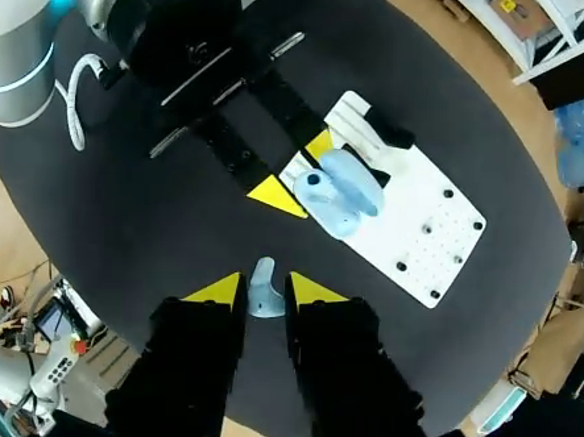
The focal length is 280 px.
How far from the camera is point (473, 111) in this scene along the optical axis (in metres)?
0.35

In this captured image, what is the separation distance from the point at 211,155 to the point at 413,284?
317 millimetres

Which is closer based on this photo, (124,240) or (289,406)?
(124,240)

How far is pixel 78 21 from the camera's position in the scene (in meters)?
0.28

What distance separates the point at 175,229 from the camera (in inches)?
12.87

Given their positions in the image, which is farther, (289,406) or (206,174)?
(289,406)

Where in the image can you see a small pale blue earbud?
(264, 290)

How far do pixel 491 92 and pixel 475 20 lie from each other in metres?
0.50

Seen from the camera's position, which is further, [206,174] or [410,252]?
[410,252]

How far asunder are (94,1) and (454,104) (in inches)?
17.86

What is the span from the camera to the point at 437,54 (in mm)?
341

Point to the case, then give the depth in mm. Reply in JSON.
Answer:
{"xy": [338, 191], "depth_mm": 162}

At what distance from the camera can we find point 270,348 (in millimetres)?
353

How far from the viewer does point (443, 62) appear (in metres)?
0.34

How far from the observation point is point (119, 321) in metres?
0.33

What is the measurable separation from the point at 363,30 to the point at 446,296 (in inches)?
16.40

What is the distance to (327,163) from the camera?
0.516 ft

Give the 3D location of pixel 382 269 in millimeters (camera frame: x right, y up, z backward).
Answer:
(118, -69, -349)

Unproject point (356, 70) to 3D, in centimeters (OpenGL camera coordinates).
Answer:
(9.1, 19.7, -33.2)
